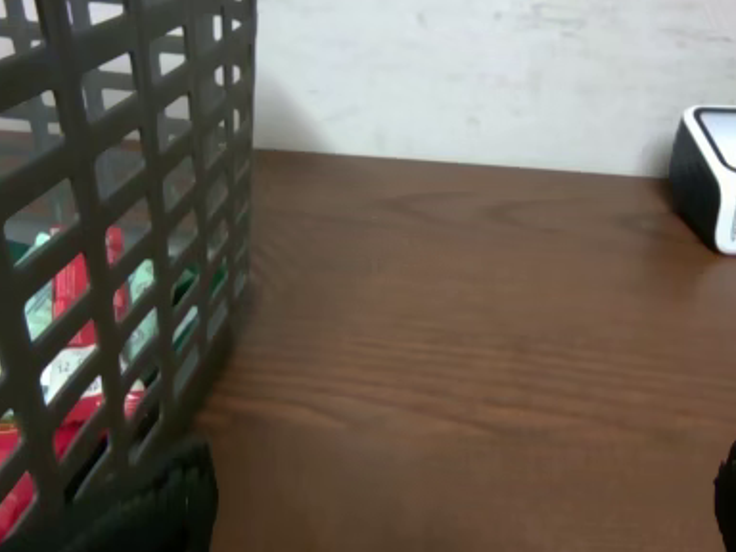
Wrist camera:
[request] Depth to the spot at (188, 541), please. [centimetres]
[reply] 9.3 cm
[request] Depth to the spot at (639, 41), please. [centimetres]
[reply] 52.5 cm
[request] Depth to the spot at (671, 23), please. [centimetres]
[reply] 51.2 cm
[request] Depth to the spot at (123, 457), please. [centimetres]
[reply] 23.9 cm
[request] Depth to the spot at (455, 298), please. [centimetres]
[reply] 42.0 cm
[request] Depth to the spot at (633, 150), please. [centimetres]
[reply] 58.0 cm
